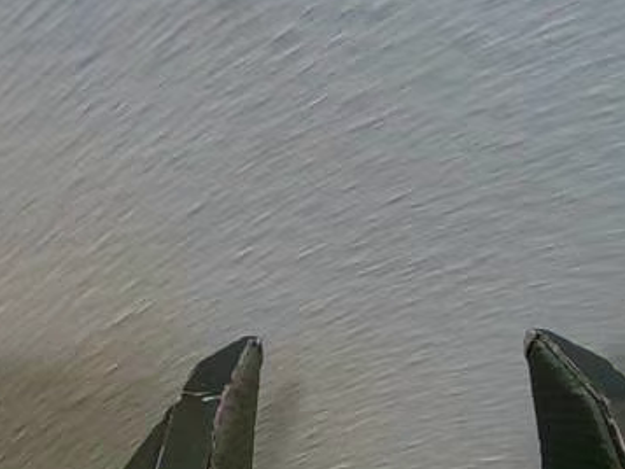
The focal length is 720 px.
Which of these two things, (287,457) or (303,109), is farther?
(287,457)

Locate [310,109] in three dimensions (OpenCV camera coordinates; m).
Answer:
(0.000, -0.022, 0.130)

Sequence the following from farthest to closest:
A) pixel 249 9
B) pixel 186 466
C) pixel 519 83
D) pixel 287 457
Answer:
1. pixel 287 457
2. pixel 519 83
3. pixel 249 9
4. pixel 186 466

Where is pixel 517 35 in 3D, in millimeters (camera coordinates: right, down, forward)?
(38, -37, 136)

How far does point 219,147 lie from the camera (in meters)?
0.13

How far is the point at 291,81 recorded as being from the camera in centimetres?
12.7

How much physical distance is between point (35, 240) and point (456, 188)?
0.08 m

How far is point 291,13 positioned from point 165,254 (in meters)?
0.05

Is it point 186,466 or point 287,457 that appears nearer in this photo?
point 186,466

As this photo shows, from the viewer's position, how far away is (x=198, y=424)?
85 millimetres

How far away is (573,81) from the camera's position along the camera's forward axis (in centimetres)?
14.4

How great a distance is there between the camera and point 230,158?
0.422 ft

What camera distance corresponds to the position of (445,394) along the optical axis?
170 mm

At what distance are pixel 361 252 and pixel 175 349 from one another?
0.137 ft

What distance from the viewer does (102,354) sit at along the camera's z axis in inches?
5.34

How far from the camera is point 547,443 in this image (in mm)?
95

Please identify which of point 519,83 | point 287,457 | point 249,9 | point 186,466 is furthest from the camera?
point 287,457

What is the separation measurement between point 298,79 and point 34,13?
4.4 cm

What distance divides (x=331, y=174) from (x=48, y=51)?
2.11 inches

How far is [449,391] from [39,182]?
0.10 metres

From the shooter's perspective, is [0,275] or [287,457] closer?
[0,275]

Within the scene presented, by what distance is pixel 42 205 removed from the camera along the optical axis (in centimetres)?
12.2

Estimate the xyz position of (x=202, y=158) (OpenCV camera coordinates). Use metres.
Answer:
(-0.020, -0.013, 0.127)
